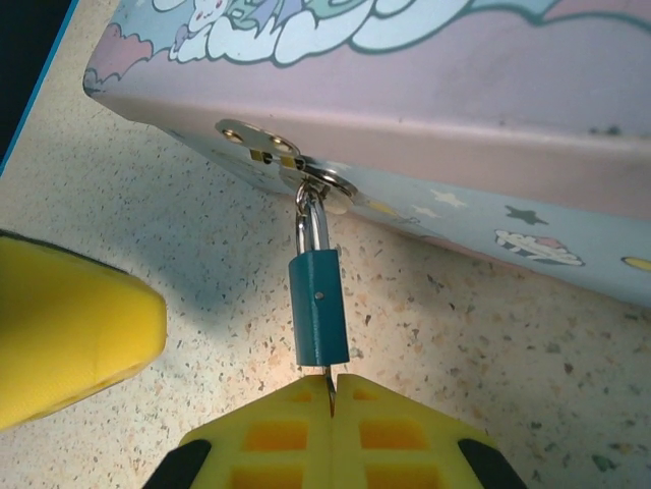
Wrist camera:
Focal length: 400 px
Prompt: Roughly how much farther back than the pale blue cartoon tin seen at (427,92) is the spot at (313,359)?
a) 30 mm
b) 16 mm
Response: a

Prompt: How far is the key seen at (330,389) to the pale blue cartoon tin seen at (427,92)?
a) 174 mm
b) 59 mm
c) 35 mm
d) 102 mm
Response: b

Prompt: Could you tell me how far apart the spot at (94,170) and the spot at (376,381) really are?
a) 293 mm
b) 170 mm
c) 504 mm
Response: a

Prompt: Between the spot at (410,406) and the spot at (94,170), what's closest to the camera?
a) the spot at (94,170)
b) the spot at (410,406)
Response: b

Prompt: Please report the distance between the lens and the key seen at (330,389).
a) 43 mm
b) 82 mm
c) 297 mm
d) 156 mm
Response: b

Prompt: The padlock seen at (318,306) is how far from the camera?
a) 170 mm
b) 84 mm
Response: b

